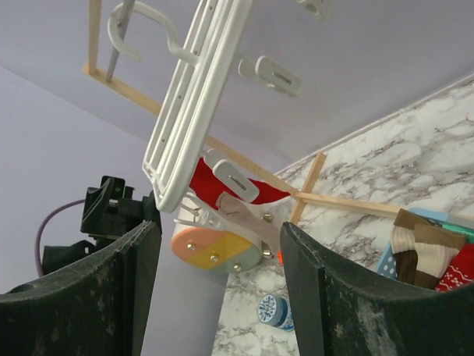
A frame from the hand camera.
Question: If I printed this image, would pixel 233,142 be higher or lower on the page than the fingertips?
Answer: In the image, pixel 233,142 appears higher than the fingertips.

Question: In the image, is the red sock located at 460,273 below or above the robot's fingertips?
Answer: In the image, the red sock located at 460,273 is below the robot's fingertips.

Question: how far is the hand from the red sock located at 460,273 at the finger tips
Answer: I'd put it at 41.0 centimeters.

